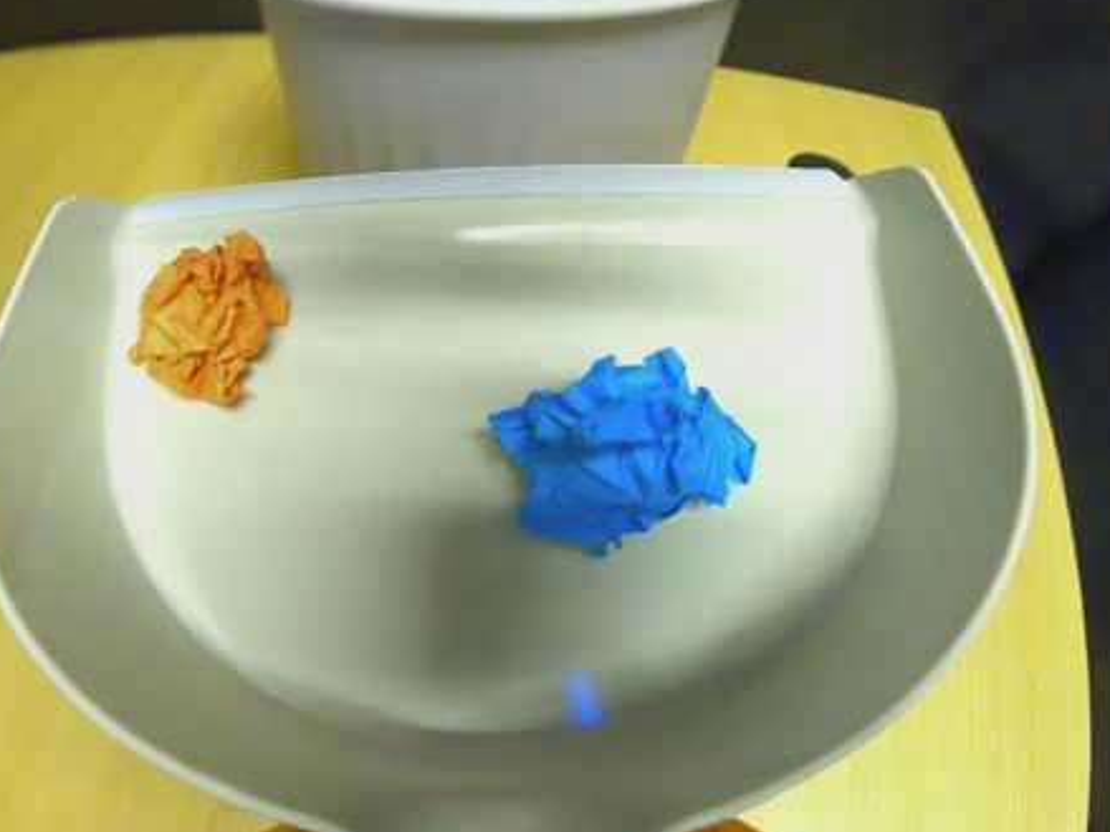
With a horizontal ruler's zero at the left edge of the photo, which has the larger reading, the blue paper ball seen at <623, 446> or the grey dustpan? the blue paper ball
If the grey dustpan is dragged toward the blue paper ball seen at <623, 446>, which side of the grey dustpan trails, right or left? left
